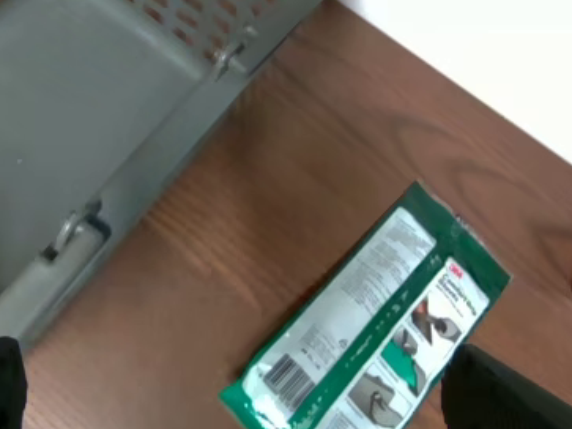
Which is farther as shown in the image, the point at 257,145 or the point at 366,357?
the point at 257,145

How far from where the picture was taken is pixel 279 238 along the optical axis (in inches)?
19.59

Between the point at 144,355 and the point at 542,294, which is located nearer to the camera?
the point at 144,355

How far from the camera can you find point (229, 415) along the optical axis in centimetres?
44.2

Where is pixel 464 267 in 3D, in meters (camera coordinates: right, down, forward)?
(0.176, 0.052, 0.532)

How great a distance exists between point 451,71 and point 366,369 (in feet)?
1.161

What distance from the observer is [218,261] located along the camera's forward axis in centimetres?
47.6

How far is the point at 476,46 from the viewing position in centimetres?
55.9

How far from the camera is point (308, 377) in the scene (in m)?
0.436

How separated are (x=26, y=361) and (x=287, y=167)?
0.296 m

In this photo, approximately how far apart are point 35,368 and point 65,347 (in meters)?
0.028

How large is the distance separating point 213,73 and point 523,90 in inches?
18.27

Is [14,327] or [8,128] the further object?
[8,128]

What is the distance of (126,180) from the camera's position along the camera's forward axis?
199mm

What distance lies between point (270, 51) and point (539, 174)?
0.475 m

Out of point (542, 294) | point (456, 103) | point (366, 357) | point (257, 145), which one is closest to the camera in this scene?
point (366, 357)

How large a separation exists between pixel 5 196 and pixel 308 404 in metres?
0.313

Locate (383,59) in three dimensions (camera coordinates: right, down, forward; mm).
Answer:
(111, -178, 592)

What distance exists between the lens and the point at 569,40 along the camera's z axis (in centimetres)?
50.3

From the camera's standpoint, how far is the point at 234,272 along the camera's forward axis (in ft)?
1.564

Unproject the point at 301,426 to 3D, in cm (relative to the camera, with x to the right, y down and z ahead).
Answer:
(1.1, 17.0, 42.0)

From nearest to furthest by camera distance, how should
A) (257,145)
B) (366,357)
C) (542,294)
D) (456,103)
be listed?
1. (366,357)
2. (257,145)
3. (542,294)
4. (456,103)

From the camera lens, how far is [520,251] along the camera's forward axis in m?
0.567
